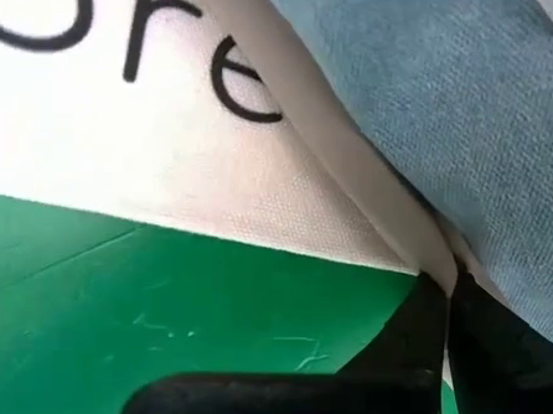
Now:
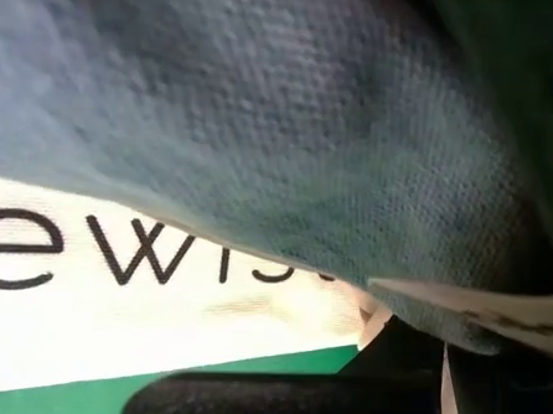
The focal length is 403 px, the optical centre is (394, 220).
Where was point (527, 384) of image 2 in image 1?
on the gripper
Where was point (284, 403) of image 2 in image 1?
on the gripper
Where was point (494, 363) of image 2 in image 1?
on the gripper
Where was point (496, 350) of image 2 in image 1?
on the gripper
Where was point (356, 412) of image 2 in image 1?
on the gripper
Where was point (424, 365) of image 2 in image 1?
on the gripper
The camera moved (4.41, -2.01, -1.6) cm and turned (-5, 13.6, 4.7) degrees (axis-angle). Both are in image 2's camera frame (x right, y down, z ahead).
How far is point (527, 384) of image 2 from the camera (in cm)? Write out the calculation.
Match in image 1: it moves with the camera, so can't triangulate
Depth by eye: about 5.1 cm
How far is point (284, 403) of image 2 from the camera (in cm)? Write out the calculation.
Match in image 1: it moves with the camera, so can't triangulate
Depth by eye: about 3.5 cm
